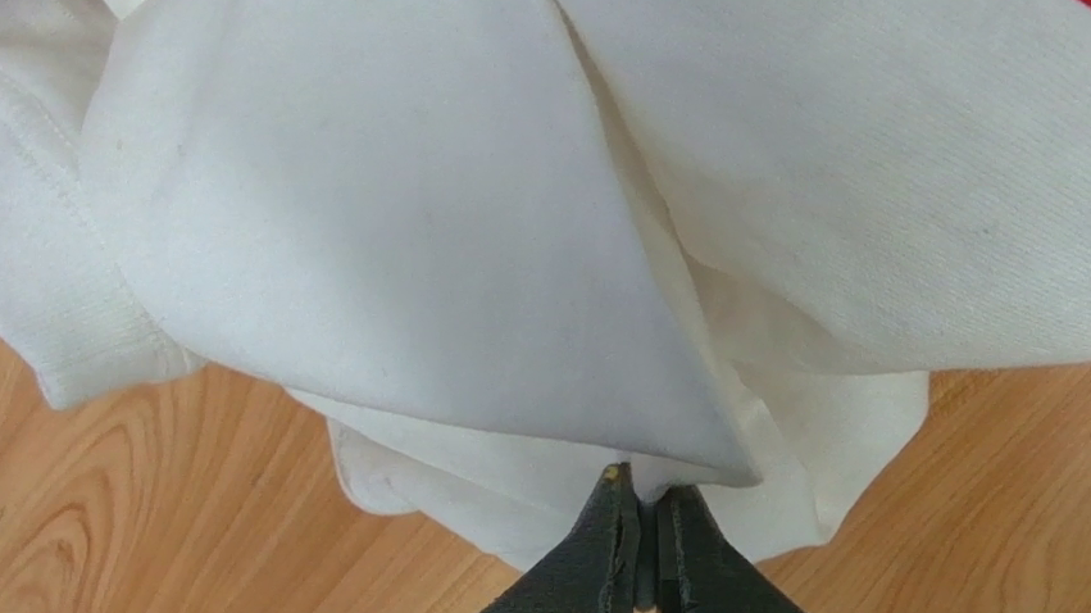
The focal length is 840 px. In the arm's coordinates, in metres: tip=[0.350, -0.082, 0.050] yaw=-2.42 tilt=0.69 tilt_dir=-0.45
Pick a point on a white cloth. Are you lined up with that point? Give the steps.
White cloth: at (583, 186)
Going straight down, the gripper lands at: (708, 432)
Error right in the picture: about -0.006 m
Error up in the picture: about 0.053 m
Picture right, in the arm's axes = (cos(yaw), sin(yaw)) = (cos(-2.42), sin(-2.42)) = (-0.751, -0.661)
Picture up, in the arm's axes = (-sin(yaw), cos(yaw)) = (0.661, -0.751)
Move = error right * picture right + error up * picture up = -0.006 * (-0.751, -0.661) + 0.053 * (0.661, -0.751) = (0.040, -0.036) m
New position = tip + move = (0.350, -0.082) + (0.040, -0.036) = (0.390, -0.118) m
Distance to move = sqrt(0.040^2 + (-0.036)^2) = 0.054 m
Lined up (within 0.02 m)? 0.054 >= 0.02, so no
